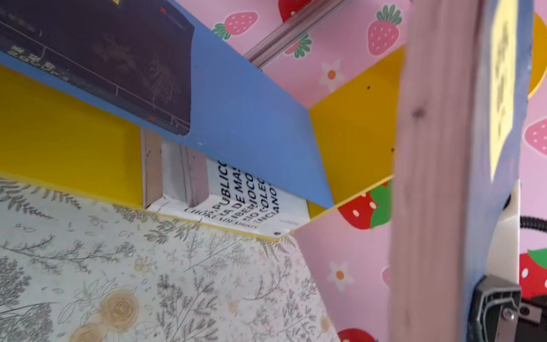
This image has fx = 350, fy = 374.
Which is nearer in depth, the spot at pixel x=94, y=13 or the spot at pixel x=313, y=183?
spot at pixel x=94, y=13

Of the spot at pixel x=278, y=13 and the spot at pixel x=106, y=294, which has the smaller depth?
spot at pixel x=106, y=294

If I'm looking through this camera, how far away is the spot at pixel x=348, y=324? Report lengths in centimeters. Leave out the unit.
72.9

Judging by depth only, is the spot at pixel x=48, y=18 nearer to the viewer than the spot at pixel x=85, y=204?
Yep.

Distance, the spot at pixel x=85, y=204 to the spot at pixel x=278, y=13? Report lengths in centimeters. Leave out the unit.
48.5

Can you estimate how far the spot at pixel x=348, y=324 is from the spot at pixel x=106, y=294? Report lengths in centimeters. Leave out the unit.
50.2

